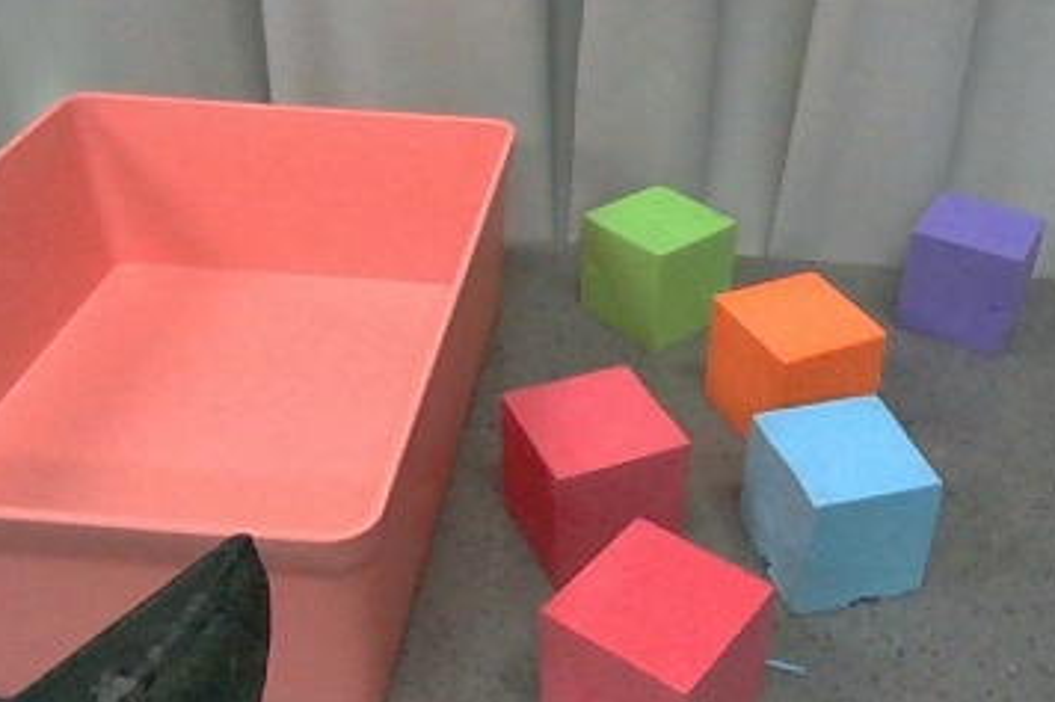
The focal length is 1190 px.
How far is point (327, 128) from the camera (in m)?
0.63
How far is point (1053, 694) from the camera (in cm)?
45.3
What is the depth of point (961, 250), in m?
0.63
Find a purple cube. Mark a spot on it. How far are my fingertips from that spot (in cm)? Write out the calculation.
Where the fingertips would meet: at (763, 581), depth ≈ 10.2 cm
Purple cube: at (973, 247), depth ≈ 63.0 cm
Forward = object depth − fingertip depth = 63.0 − 10.2 = 52.8 cm
Right of the fingertips ≈ 16.5 cm
Down from the fingertips ≈ -8.2 cm
Straight-line distance = √(forward² + right² + down²) = √(52.8² + 16.5² + (-8.2)²) = 55.9 cm
